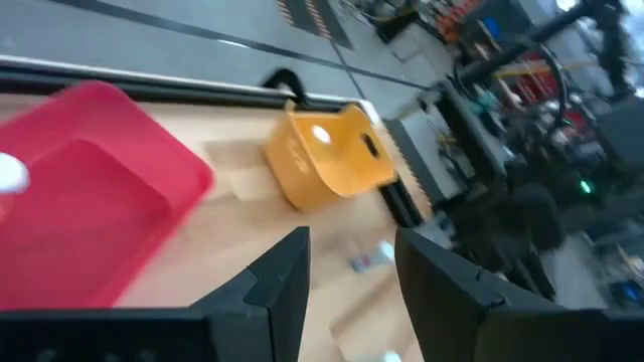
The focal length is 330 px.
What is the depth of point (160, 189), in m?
0.317
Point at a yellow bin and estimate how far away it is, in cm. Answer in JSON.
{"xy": [329, 161], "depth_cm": 55.4}
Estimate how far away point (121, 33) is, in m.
1.403
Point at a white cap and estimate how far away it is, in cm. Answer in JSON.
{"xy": [14, 174], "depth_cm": 19.4}
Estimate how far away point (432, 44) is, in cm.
525.9
